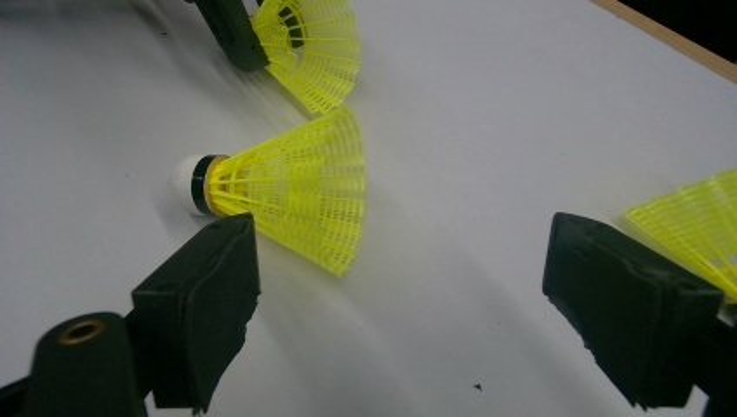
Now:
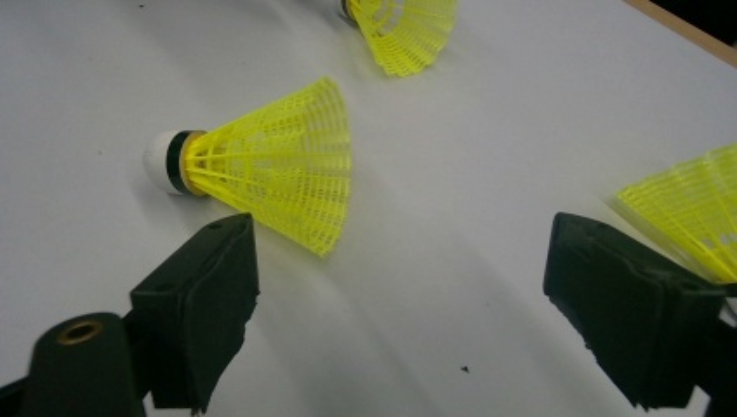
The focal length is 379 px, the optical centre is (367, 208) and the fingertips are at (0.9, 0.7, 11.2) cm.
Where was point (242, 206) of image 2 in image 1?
[263, 228]
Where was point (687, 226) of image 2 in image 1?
[694, 246]
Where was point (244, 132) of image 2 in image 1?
[266, 158]
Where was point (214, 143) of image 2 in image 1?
[237, 168]
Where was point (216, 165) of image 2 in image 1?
[238, 189]
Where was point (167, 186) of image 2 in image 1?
[191, 207]
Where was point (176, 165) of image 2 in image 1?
[200, 188]
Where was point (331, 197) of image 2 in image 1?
[346, 217]
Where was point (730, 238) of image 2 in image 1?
out of view
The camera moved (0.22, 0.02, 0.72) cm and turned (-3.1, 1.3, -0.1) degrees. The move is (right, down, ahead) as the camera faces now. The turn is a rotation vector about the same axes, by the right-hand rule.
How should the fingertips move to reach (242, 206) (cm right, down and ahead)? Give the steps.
Same point in image 1: (263, 228)
Lens distortion: small
Without the rotation = (263, 228) rotated by (3.1, -1.3, 0.1) degrees = (254, 207)
Parallax in x = 254 - 242 = 12 px
Pixels from centre = 254 - 367 = -113 px
Depth = (focal length × move right - pixels from centre × move ahead) / parallax = (379 × 0.22 - (-113) × 0.72) / 12 = (83.38 - (-81.36)) / 12 = 164.74 / 12 = 13.7 cm
Right of the camera = (x - centre x) × depth / focal length = (242 - 367) × 13.7 / 379 = -4.5 cm
Down from the camera = (y - centre y) × depth / focal length = (206 - 208) × 13.7 / 379 = -0.1 cm
From the fingertips = (right, down, depth) - fingertips = (-4.5, -0.1, 13.7) - (0.9, 0.7, 11.2) = (-5.4, -0.8, 2.5) cm
Between the fingers? no
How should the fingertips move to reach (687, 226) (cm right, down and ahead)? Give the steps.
Same point in image 1: (694, 246)
Lens distortion: small
Without the rotation = (694, 246) rotated by (3.1, -1.3, 0.1) degrees = (678, 225)
Parallax in x = 678 - 687 = -9 px, too small to triangulate
Depth ≈ 16.8 cm
Right of the camera = (x - centre x) × depth / focal length = (687 - 367) × 16.8 / 379 = 14.2 cm
Down from the camera = (y - centre y) × depth / focal length = (226 - 208) × 16.8 / 379 = 0.8 cm
From the fingertips = (right, down, depth) - fingertips = (14.2, 0.8, 16.8) - (0.9, 0.7, 11.2) = (13.3, 0.1, 5.6) cm
Between the fingers? no
